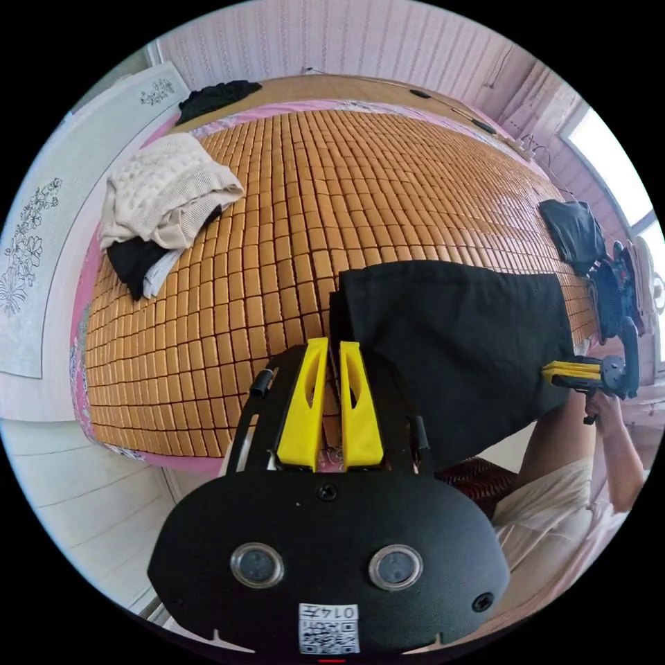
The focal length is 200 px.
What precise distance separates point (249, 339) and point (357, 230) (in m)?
0.217

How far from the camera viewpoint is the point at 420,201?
29.0 cm

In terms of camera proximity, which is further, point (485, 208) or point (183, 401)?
point (485, 208)

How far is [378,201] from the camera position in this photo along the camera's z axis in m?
0.280

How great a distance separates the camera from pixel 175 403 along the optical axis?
0.217 metres

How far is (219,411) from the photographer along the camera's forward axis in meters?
0.219

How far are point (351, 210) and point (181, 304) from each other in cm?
30.5

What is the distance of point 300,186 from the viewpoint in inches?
10.67

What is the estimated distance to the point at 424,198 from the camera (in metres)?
0.293

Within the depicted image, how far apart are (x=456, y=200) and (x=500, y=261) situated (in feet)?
0.518

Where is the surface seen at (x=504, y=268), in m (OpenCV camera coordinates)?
(0.335, -0.140, 0.283)

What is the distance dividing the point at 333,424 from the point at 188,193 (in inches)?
15.75

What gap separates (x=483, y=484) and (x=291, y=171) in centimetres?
78.9

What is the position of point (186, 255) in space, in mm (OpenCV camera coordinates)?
(-245, -138, 250)

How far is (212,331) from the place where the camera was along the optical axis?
23.2 centimetres

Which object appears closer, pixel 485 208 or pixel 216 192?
pixel 216 192

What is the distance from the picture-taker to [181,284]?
0.244 meters

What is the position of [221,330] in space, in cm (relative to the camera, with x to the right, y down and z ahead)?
(-15.0, -1.2, 23.3)

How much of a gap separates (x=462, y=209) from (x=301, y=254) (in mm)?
351

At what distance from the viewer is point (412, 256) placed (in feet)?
0.858
